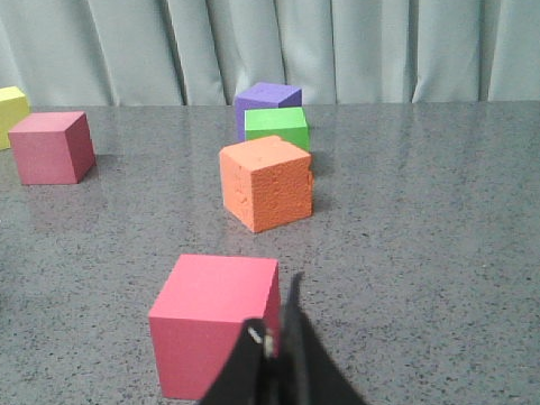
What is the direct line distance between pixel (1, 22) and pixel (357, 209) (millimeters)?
611
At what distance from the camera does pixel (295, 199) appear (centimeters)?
48.5
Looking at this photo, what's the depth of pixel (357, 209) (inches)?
20.1
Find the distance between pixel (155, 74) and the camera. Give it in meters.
0.796
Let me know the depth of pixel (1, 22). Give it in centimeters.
80.3
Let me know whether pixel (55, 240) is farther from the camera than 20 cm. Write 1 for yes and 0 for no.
1
